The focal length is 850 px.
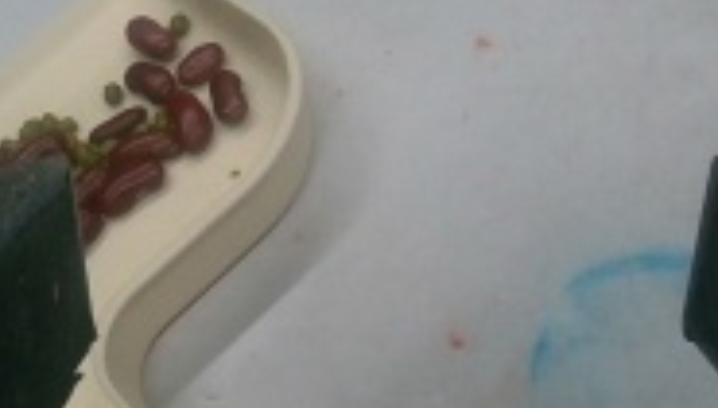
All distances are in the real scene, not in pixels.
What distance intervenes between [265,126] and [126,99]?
0.040 metres

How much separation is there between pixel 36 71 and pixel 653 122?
0.155 meters

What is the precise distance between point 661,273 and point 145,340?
0.100m

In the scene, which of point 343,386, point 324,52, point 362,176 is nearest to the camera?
point 343,386

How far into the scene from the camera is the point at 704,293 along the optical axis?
0.336ft

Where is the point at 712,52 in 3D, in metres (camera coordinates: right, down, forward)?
(0.072, -0.031, 0.177)

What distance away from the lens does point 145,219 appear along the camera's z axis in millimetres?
188

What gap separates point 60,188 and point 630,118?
4.60 inches

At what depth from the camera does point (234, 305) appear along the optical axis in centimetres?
17.1

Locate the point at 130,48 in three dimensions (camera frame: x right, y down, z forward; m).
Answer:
(-0.059, -0.040, 0.219)

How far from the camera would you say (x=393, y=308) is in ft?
0.532

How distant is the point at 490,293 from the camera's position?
0.522 feet

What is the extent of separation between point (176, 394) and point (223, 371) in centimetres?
1.0

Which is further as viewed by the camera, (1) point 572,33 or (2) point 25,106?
(2) point 25,106

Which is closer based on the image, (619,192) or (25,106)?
(619,192)

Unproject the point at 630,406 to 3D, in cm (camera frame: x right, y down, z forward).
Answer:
(4.6, 3.4, 14.2)

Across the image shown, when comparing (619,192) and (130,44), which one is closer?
(619,192)

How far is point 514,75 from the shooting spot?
0.186 m

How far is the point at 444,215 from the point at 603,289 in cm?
3.5

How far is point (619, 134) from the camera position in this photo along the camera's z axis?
0.171 metres

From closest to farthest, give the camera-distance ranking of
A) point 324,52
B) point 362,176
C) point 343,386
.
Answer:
point 343,386, point 362,176, point 324,52

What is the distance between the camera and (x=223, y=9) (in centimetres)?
20.0

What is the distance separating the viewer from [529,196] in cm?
16.8
